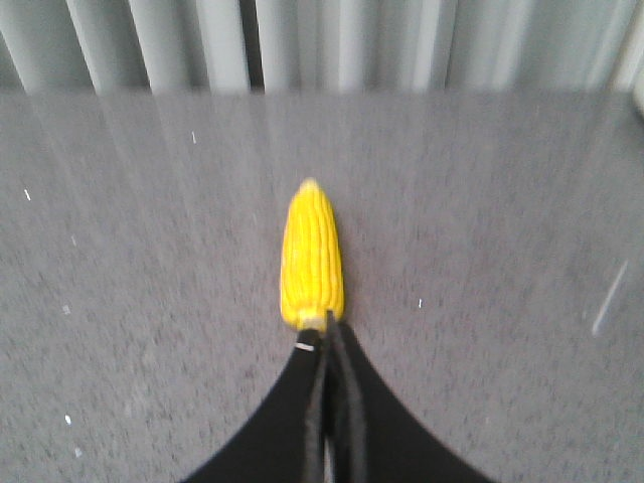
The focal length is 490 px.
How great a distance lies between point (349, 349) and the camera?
99mm

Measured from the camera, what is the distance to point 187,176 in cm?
56.4

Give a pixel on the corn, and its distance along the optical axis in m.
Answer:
[312, 256], 0.402 m

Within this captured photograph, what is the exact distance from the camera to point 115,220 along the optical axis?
1.657 feet

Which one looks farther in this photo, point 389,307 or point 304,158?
point 304,158

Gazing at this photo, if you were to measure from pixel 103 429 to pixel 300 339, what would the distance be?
299 mm

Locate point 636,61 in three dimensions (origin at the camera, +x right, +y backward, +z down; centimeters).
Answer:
(43.3, -68.0, -22.9)

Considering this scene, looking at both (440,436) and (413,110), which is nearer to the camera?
(440,436)

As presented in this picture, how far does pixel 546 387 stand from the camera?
1.179 ft

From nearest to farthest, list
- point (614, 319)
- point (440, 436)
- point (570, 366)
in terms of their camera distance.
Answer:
point (440, 436) < point (570, 366) < point (614, 319)

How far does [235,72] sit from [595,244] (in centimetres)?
51.9

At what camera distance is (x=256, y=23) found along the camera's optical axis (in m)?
0.687

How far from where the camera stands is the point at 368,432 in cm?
7.2

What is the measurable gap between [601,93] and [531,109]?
11.8cm

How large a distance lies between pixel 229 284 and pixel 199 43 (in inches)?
17.06

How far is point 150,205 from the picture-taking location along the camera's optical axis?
0.523 meters

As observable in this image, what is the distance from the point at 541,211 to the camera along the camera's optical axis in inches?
19.88

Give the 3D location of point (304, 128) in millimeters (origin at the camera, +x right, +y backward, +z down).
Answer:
(-19, -642, -132)
